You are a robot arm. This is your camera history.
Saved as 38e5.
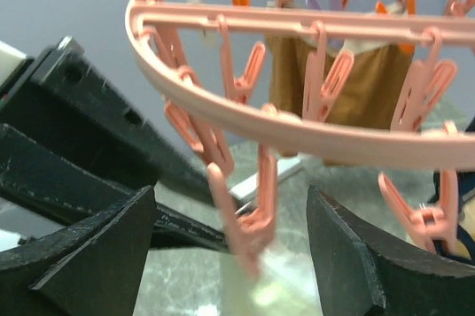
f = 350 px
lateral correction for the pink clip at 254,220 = right
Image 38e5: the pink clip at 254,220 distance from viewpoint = 0.17 m
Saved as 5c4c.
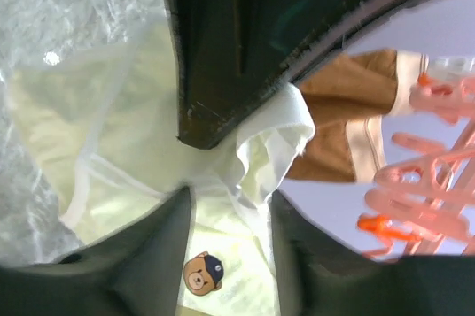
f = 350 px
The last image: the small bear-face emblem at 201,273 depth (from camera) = 0.19 m
